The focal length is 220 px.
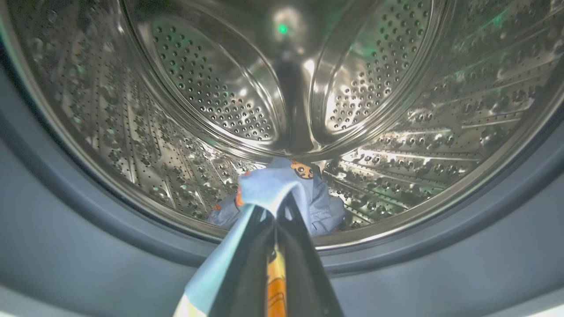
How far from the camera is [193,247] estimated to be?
0.19 metres

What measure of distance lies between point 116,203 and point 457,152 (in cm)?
36.7

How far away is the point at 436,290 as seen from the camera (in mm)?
156

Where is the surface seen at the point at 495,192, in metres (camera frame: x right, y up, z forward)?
(0.152, -0.028, 0.148)

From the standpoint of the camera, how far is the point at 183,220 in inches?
7.53

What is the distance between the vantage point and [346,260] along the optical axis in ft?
0.67

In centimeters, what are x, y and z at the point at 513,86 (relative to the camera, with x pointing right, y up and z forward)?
(26.4, 7.6, 23.3)

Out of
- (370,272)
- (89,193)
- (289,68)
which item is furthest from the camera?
(289,68)

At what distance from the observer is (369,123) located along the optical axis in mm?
389

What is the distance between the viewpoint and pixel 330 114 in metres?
0.39

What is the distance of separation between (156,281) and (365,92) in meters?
0.38

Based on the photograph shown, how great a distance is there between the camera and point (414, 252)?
18.0cm

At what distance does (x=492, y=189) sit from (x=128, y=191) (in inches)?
10.69

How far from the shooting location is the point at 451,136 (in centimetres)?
28.6

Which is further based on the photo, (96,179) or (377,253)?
(377,253)

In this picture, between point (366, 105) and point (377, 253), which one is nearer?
point (377, 253)
